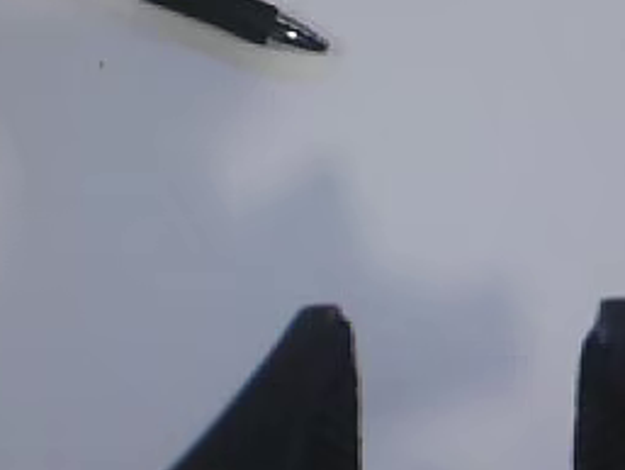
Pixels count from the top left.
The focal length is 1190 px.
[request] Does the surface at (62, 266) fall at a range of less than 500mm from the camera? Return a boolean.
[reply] true
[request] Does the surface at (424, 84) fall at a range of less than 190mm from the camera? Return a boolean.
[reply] false
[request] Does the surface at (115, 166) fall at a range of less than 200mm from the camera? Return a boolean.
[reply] false
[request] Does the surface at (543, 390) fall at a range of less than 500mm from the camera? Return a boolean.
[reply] true
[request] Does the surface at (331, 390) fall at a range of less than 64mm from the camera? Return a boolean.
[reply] false
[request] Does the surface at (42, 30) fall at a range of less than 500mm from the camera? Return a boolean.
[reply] true
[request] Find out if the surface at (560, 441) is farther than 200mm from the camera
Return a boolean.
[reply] true
